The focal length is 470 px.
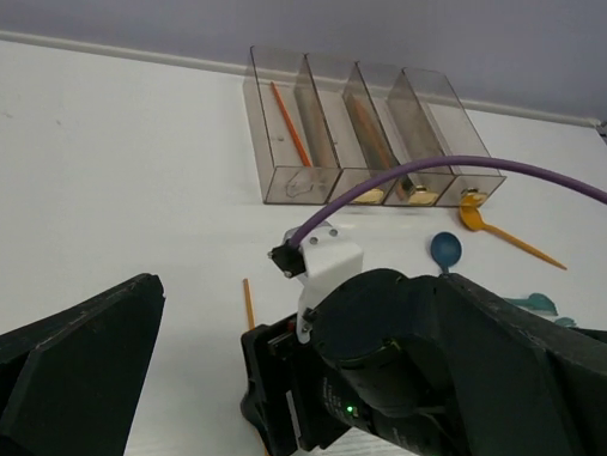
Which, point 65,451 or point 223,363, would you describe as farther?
point 223,363

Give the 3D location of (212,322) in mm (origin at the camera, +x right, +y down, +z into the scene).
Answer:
(-86, 89, 443)

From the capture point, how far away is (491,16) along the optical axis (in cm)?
67.6

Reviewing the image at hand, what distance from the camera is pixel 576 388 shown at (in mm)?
70

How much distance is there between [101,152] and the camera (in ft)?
1.717

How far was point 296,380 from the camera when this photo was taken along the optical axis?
30.6 cm

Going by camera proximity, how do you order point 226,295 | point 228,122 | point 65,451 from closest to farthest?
point 65,451 < point 226,295 < point 228,122

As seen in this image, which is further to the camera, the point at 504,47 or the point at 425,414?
the point at 504,47

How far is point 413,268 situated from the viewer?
54.9 cm

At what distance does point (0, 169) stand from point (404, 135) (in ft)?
1.648

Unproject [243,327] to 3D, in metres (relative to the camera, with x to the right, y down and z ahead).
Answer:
(-0.057, 0.095, 0.449)

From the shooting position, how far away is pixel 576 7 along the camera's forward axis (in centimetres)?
68.1

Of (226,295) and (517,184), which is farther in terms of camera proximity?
(517,184)

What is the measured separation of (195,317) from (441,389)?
0.920ft

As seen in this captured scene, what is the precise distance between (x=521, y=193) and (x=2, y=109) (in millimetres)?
684

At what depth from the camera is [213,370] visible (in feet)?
1.368

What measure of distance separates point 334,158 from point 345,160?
0.079m

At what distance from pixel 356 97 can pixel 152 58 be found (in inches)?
11.40

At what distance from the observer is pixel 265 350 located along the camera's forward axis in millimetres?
311

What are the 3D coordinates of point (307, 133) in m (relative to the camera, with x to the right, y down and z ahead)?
(0.005, -0.126, 0.628)

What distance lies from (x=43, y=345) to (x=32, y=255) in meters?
0.397

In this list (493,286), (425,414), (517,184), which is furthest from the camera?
(517,184)

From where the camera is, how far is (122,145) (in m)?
0.537
